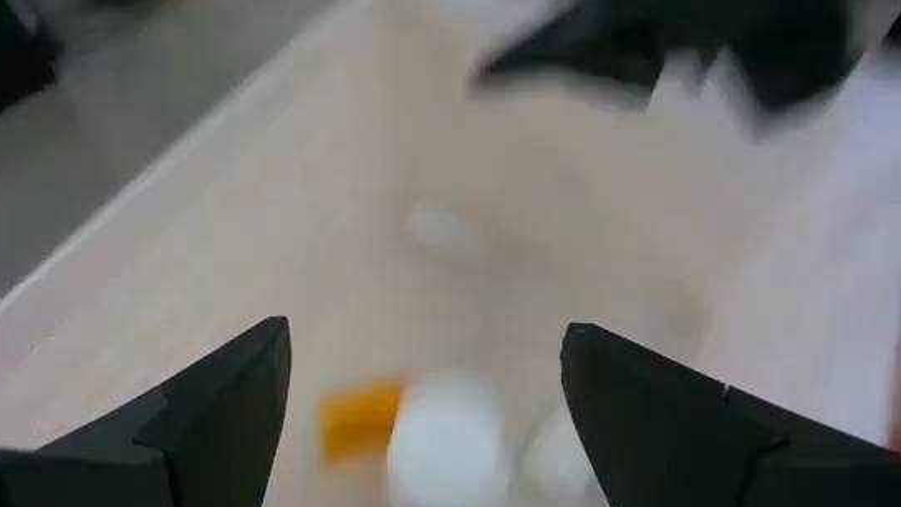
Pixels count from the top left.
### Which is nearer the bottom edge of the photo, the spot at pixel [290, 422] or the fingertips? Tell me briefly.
The spot at pixel [290, 422] is nearer the bottom of the photo than the fingertips.

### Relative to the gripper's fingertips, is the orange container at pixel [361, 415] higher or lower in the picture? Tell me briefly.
In the picture, the orange container at pixel [361, 415] appears lower than the gripper's fingertips.

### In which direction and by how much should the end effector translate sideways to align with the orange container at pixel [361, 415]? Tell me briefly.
Approximately 0.8 inches left.

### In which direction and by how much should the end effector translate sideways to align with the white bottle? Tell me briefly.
Approximately 0.7 inches right.

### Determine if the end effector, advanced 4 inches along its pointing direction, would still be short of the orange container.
Yep

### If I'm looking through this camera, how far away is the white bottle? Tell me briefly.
Somewhere near 9.3 inches.

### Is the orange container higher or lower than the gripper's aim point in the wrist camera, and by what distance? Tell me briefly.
Should be 6.7 inches down.

